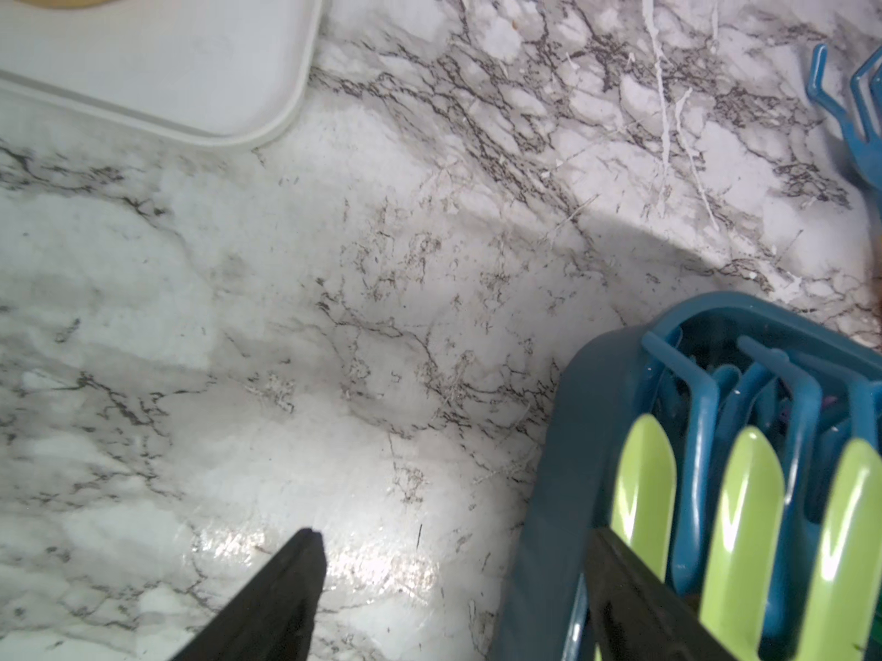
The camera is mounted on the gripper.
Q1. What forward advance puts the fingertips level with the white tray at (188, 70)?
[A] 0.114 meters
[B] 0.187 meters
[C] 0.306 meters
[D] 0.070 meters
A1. A

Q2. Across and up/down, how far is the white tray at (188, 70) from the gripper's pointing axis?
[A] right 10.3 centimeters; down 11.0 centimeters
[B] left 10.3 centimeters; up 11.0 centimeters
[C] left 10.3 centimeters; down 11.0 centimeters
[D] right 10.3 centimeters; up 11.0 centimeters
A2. B

